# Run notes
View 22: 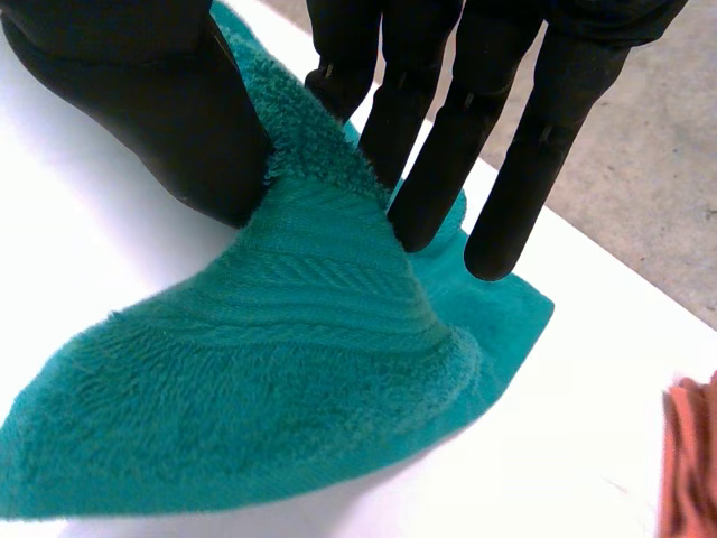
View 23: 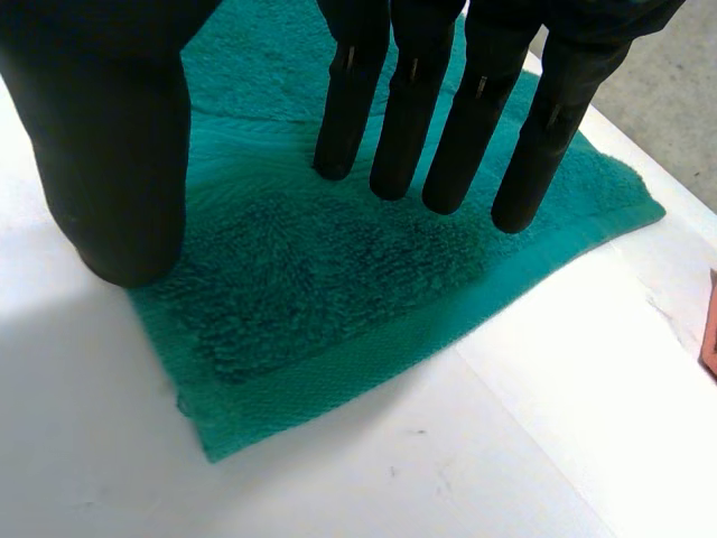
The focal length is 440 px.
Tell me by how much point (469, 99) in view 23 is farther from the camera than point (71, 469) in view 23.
57 mm

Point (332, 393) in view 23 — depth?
114 mm

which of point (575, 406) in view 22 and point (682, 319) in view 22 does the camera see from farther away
point (682, 319) in view 22

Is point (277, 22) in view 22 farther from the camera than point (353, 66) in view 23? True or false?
true

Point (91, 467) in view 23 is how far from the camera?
84 mm

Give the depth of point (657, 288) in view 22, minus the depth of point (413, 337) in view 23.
426 mm

